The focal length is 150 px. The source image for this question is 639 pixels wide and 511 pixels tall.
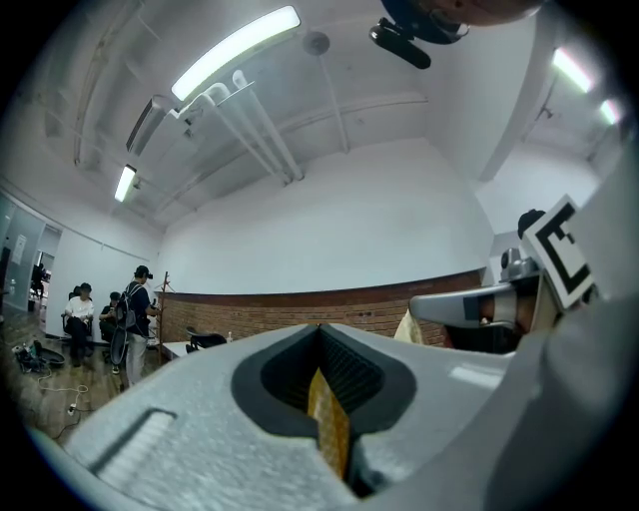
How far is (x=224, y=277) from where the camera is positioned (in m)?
1.70

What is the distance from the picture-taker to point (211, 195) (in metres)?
2.23

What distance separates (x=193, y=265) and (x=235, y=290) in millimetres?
1171

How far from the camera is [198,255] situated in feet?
6.68

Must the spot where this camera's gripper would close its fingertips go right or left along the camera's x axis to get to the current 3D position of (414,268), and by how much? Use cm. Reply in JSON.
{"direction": "right", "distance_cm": 75.4}

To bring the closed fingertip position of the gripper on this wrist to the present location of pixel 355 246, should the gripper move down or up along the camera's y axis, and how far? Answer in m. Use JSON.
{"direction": "up", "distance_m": 0.117}

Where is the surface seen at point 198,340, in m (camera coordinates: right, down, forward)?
(-0.804, 0.580, 0.749)

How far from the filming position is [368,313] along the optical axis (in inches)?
47.78

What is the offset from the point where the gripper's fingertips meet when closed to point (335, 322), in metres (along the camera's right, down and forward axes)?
(0.133, 0.573, 1.164)

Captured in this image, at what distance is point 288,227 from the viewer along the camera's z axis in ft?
5.25

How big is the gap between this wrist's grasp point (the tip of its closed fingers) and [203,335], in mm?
1104

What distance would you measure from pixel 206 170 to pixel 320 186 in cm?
186.9

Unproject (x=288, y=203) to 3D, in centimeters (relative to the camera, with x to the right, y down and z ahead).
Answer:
(-37.9, -59.3, 171.0)

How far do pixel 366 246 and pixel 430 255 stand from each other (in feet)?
1.80

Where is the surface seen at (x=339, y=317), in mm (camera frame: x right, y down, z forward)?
(176, 580, 1278)

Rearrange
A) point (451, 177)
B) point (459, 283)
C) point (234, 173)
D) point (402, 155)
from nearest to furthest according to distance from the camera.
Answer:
point (459, 283)
point (451, 177)
point (402, 155)
point (234, 173)

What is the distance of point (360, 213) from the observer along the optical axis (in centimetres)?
138.7

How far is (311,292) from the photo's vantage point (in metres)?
1.42

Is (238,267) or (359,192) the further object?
(238,267)

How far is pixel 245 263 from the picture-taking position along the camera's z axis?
1.64 meters

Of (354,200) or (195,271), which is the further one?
(195,271)

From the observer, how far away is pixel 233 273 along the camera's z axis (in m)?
1.67

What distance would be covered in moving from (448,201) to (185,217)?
4516 millimetres

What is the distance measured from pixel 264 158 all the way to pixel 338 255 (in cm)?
140.6

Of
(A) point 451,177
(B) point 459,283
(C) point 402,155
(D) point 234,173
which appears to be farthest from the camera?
(D) point 234,173

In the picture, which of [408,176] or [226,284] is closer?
[408,176]

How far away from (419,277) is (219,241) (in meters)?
2.44
